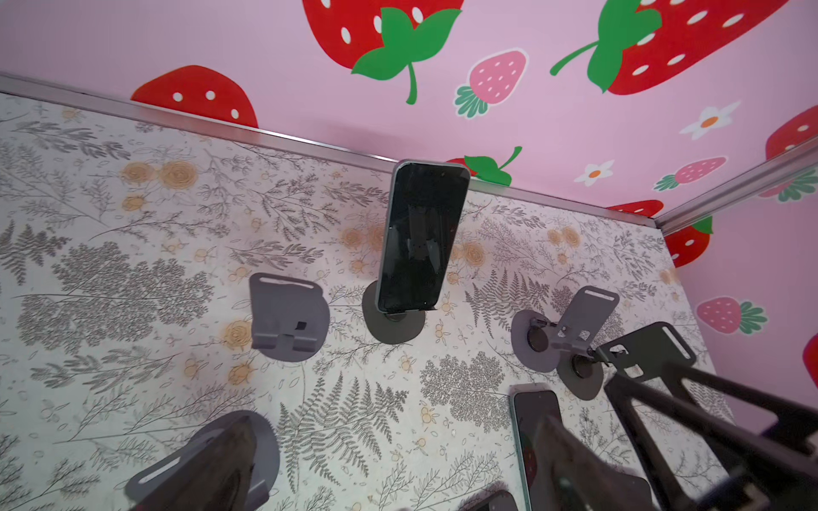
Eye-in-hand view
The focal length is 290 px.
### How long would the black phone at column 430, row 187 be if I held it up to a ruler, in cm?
I'd put the black phone at column 430, row 187 at 14.5 centimetres.

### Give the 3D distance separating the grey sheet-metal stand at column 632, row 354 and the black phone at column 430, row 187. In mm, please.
approx 335 millimetres

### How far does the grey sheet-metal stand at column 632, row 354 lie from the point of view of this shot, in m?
0.359 metres or so.

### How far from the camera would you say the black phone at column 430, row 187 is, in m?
I'd say 0.245 metres.

